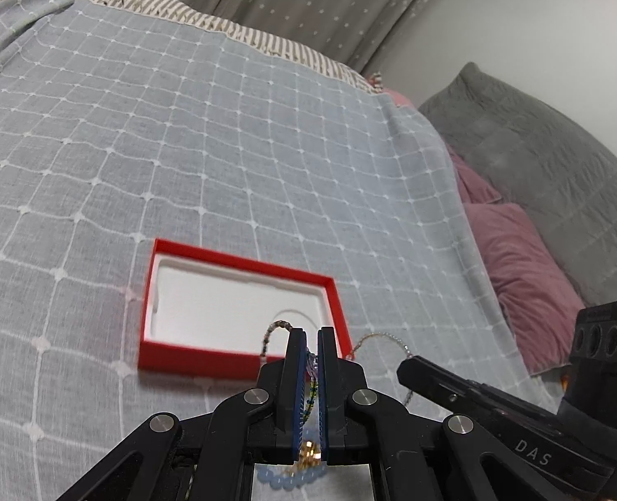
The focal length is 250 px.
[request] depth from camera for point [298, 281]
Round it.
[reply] About 30 cm
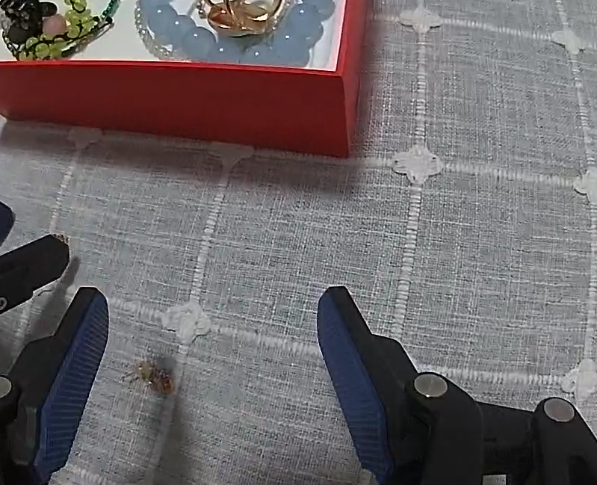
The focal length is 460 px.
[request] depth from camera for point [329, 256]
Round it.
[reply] About 16 cm
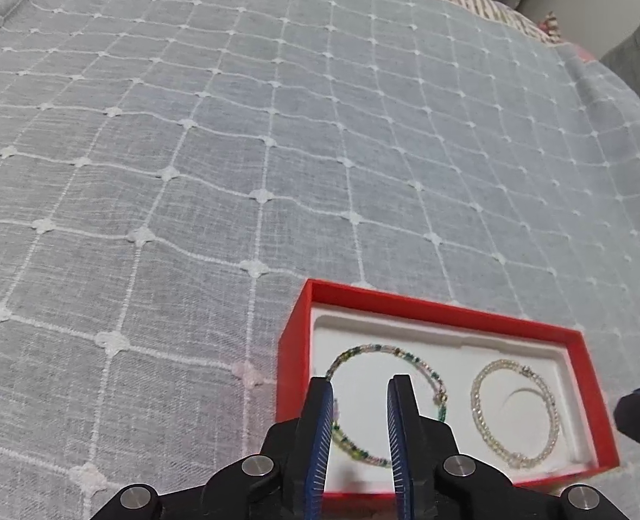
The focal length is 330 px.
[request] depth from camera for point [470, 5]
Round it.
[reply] About 67 cm
